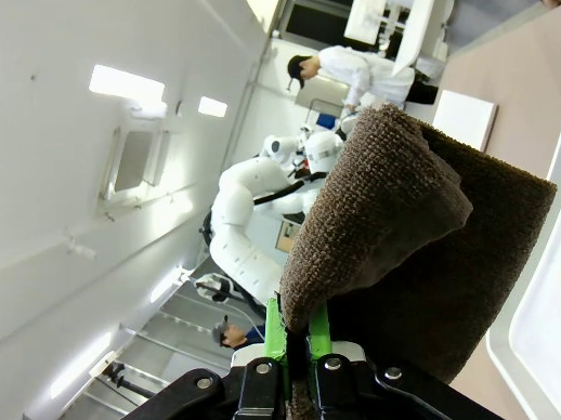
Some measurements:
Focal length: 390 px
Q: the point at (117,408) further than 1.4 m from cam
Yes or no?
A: Yes.
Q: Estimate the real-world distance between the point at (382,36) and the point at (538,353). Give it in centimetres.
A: About 493.1 cm.
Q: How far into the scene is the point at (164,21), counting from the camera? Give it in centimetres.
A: It's roughly 282.5 cm from the lens.
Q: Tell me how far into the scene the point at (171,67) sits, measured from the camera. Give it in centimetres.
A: 325.9 cm or so.
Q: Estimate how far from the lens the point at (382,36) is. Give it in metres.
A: The camera is 4.551 m from the point at (382,36).
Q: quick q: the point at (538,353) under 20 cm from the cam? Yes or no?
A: No.
